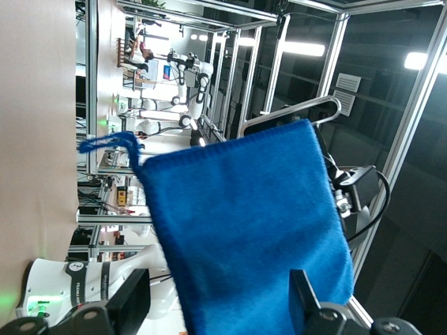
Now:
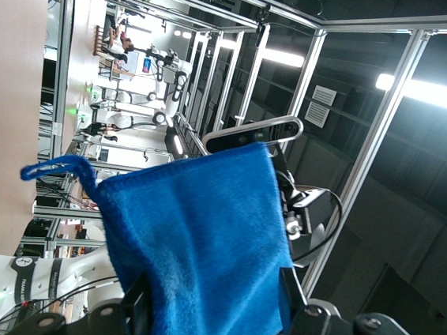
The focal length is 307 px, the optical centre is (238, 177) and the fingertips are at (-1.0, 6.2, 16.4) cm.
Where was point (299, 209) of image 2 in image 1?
[347, 187]
